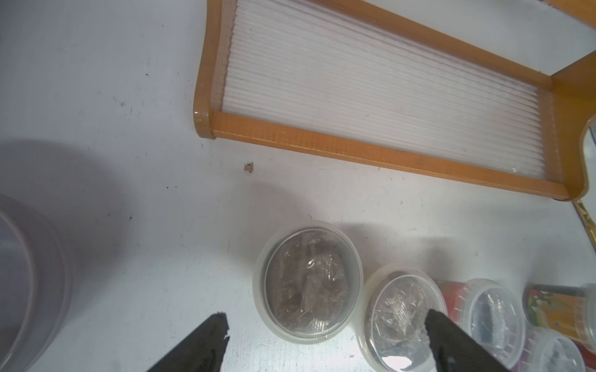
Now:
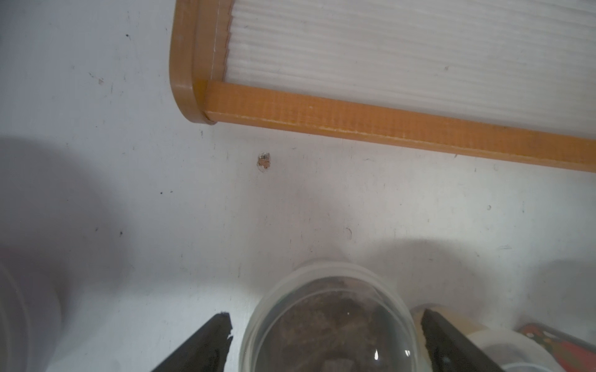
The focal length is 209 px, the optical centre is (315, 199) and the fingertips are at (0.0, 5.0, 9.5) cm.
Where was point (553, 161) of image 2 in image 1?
[430, 172]
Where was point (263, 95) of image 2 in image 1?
[252, 122]
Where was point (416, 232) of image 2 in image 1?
[356, 219]
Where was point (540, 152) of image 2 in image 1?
[423, 167]
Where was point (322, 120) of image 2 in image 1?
[292, 141]
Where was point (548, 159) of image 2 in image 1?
[428, 170]
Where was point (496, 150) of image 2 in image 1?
[398, 164]
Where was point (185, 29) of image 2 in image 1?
[204, 79]
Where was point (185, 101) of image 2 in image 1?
[201, 123]
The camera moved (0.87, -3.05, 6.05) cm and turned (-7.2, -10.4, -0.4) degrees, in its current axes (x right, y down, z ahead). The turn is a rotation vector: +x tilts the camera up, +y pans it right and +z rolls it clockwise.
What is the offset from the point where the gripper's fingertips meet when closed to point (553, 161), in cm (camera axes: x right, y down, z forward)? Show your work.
Match in image 1: (430, 172)
Lens distortion: small
With the camera's turn undone = (430, 172) rotated by (7.2, 10.4, 0.4) degrees = (490, 140)
Shift in x = 490 − 553 = -63 px
Pixels from centre = 490 − 315 = 175 px
Depth = (focal length × move right − pixels from centre × move ahead) ÷ shift = (209 × 0.87 − 175 × 6.05) ÷ (-63) = (181.83 − 1058.75) ÷ (-63) = -876.92 ÷ (-63) = 13.9 cm
Right of the camera = (x − centre x) × depth ÷ focal length = (553 − 315) × 13.9 ÷ 209 = 15.8 cm
Down from the camera = (y − centre y) × depth ÷ focal length = (161 − 199) × 13.9 ÷ 209 = -2.5 cm
From the fingertips = (right, down, depth) − fingertips = (15.8, -2.5, 13.9) − (0.0, 5.0, 9.5) = (15.8, -7.5, 4.4) cm
Between the fingers? no
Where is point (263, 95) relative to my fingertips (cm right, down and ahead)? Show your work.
Match in image 1: (252, 122)
Lens distortion: small
With the camera's turn undone = (252, 122) rotated by (7.2, 10.4, 0.4) degrees = (290, 94)
Shift in x = 290 − 263 = 27 px
Pixels from centre = 290 − 315 = -25 px
Depth = (focal length × move right − pixels from centre × move ahead) ÷ shift = (209 × 0.87 − (-25) × 6.05) ÷ 27 = (181.83 − (-151.25)) ÷ 27 = 333.08 ÷ 27 = 12.3 cm
Right of the camera ≈ -3.1 cm
Down from the camera ≈ -5.8 cm
From the fingertips = (right, down, depth) − fingertips = (-3.1, -5.8, 12.3) − (0.0, 5.0, 9.5) = (-3.1, -10.8, 2.8) cm
Between the fingers? no
